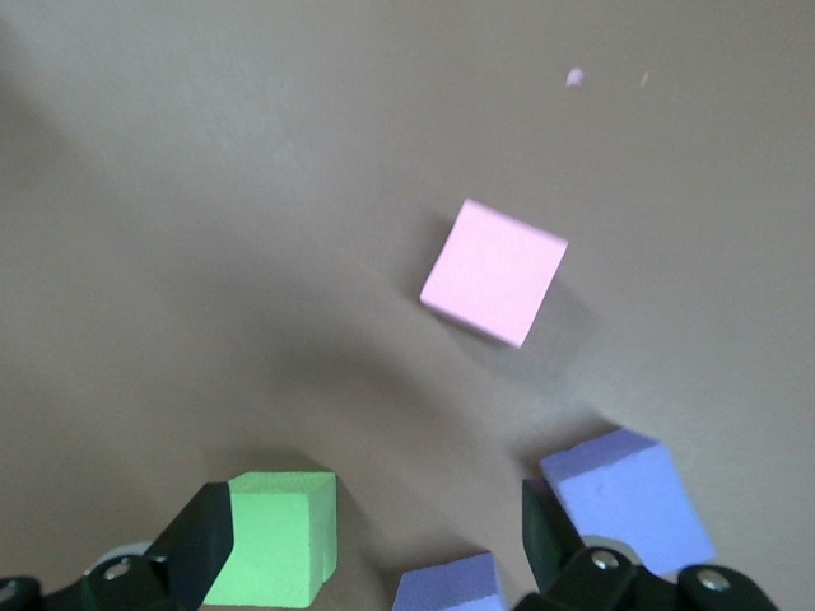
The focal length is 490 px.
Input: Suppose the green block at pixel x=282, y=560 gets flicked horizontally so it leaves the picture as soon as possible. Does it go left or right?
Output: left
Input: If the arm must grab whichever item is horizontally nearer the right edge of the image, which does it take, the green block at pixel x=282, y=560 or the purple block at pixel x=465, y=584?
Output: the purple block
